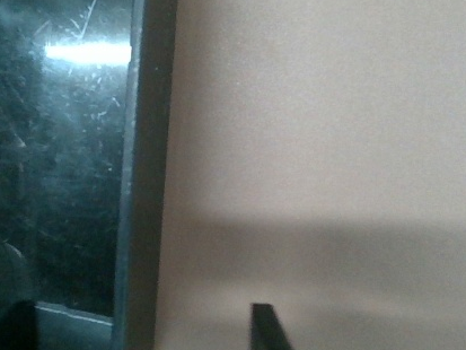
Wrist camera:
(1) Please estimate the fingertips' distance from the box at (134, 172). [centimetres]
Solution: 6.6
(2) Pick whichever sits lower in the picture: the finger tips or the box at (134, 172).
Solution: the finger tips
